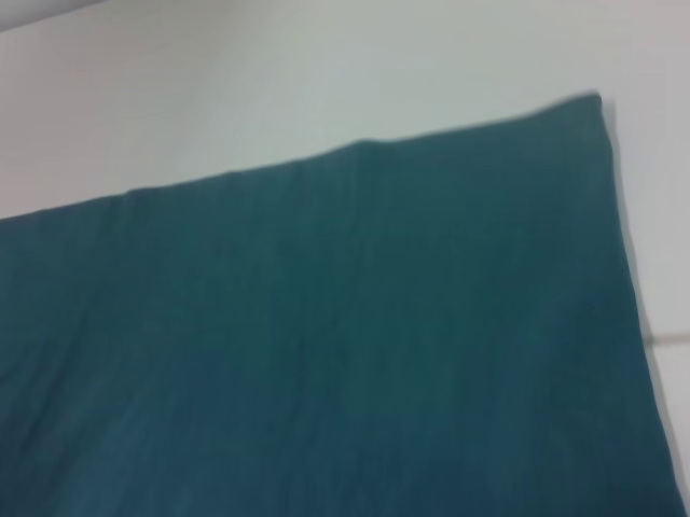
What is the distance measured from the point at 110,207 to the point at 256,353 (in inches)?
8.90

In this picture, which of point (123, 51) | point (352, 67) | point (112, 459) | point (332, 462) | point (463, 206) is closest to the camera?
point (332, 462)

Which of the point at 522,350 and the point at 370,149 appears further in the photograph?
the point at 370,149

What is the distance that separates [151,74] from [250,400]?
43.8 centimetres

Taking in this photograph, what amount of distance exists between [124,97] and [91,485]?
42.4 cm

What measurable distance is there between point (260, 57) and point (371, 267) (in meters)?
0.32

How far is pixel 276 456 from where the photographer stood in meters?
0.32

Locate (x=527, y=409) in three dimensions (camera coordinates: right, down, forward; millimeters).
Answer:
(80, 68, 298)

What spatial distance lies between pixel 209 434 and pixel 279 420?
40 mm

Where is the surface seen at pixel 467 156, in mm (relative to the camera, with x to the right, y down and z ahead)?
(76, -68, 428)

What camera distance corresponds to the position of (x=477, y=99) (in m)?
0.47

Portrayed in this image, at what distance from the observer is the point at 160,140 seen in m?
0.57

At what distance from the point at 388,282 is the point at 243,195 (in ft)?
0.51

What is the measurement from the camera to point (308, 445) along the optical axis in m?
0.32

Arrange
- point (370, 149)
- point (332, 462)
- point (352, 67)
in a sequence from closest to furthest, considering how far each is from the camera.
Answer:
1. point (332, 462)
2. point (370, 149)
3. point (352, 67)

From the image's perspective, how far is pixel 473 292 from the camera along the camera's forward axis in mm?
353

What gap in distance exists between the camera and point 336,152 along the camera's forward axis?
478mm

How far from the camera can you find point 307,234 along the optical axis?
16.86 inches

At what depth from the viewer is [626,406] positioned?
284 millimetres

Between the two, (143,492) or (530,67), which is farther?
(530,67)

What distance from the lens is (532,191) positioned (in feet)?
1.28

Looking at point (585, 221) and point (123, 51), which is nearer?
point (585, 221)

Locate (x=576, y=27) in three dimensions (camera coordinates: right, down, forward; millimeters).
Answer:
(165, -172, 486)
